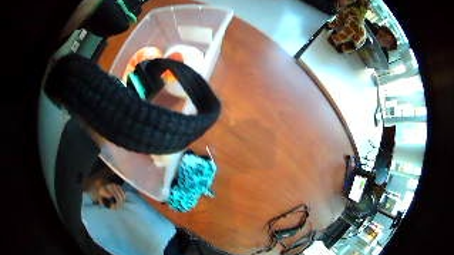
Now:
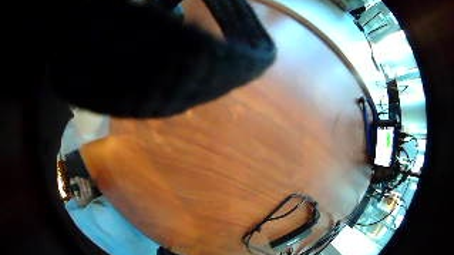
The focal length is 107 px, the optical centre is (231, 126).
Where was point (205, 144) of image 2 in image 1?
[264, 174]
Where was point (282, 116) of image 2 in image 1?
[300, 165]
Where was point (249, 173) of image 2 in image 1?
[279, 189]
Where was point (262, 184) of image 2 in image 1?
[282, 195]
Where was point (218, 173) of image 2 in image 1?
[265, 188]
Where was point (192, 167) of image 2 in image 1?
[254, 184]
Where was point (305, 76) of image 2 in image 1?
[318, 143]
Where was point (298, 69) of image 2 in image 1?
[315, 139]
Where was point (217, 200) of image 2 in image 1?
[259, 201]
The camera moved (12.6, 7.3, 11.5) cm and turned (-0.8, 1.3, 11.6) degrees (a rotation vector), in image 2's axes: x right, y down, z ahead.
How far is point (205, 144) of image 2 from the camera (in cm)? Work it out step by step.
Match in image 1: (264, 174)
Lens distortion: too large to triangulate
Depth ~ 12.4 cm
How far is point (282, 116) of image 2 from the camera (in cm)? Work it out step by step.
Match in image 1: (300, 165)
Lens distortion: too large to triangulate
Depth ~ 13.0 cm
